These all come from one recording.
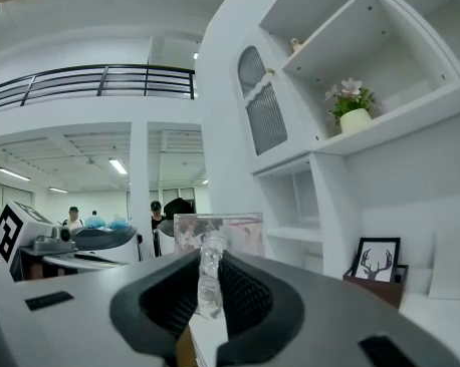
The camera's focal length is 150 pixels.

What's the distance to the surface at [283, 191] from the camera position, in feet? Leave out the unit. 2
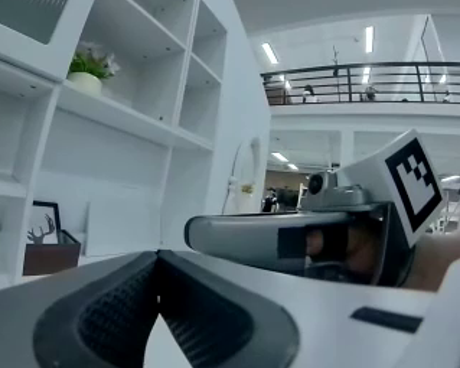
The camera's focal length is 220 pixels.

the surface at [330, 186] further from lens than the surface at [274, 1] no
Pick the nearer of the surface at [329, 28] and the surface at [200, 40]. surface at [200, 40]
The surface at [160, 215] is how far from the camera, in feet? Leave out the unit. 3
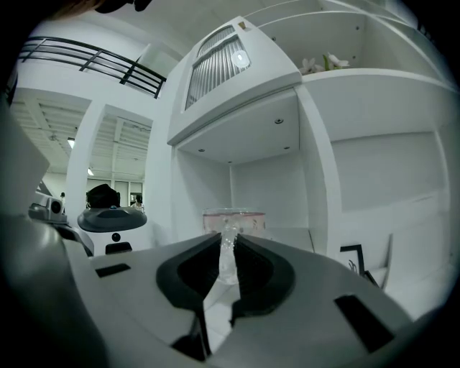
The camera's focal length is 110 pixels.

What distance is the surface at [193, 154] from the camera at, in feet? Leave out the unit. 1
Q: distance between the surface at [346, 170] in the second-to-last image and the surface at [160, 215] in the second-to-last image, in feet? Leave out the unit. 3
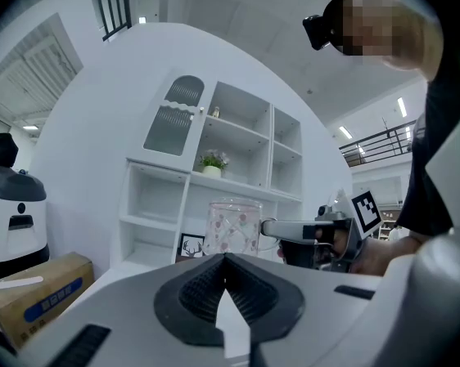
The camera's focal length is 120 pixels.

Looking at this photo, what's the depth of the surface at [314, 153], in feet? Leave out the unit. 4
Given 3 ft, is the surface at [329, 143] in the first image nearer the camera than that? yes
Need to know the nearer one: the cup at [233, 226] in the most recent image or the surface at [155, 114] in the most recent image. cup at [233, 226] in the most recent image
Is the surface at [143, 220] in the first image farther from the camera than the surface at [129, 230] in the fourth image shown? yes
